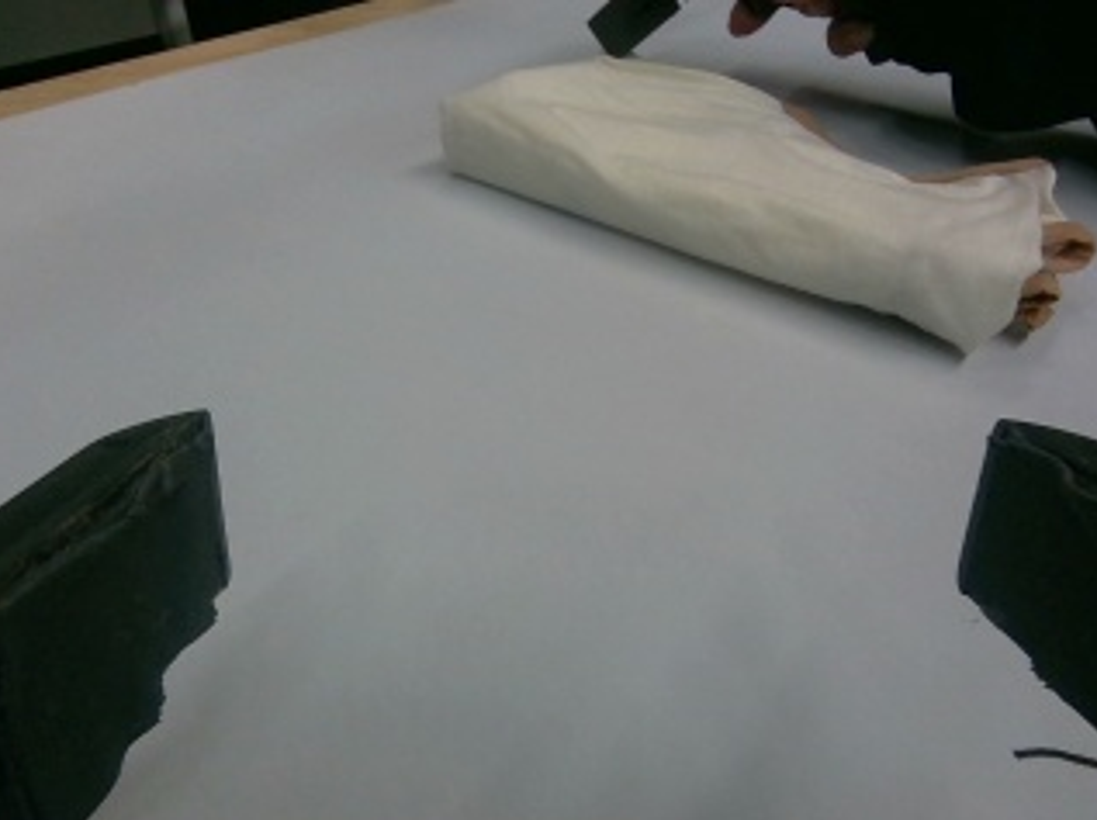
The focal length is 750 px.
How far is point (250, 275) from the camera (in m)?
0.25
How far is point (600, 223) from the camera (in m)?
0.28
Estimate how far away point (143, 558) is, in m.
0.07
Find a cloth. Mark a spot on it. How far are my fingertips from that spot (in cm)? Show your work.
Where the fingertips would meet: pixel (586, 465), depth ≈ 11.4 cm
Cloth: pixel (759, 171), depth ≈ 25.9 cm
Forward = object depth - fingertip depth = 25.9 - 11.4 = 14.5 cm
Right of the fingertips ≈ 7.2 cm
Down from the fingertips ≈ -9.2 cm
Total distance = sqrt(forward^2 + right^2 + down^2) = sqrt(14.5^2 + 7.2^2 + (-9.2)^2) = 18.6 cm
